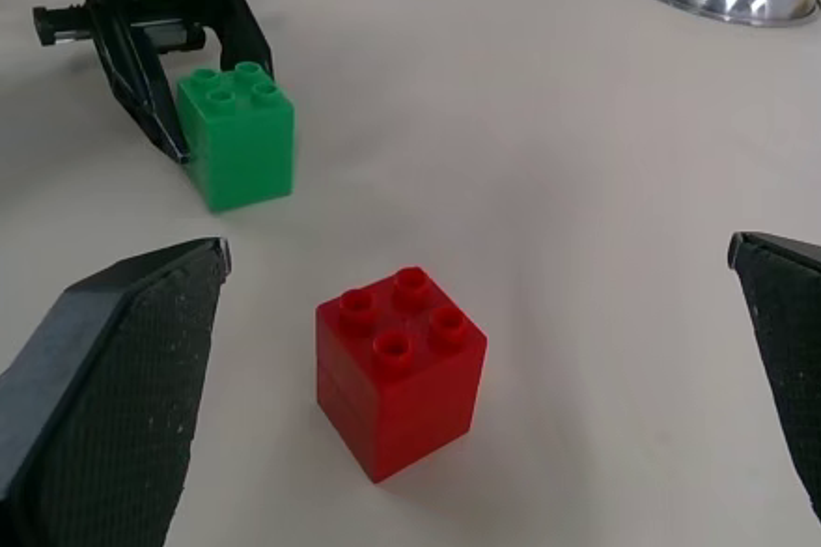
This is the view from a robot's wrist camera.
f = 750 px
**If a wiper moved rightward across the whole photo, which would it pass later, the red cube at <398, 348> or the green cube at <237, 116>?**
the red cube

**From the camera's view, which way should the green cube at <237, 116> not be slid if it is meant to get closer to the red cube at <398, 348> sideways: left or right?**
left

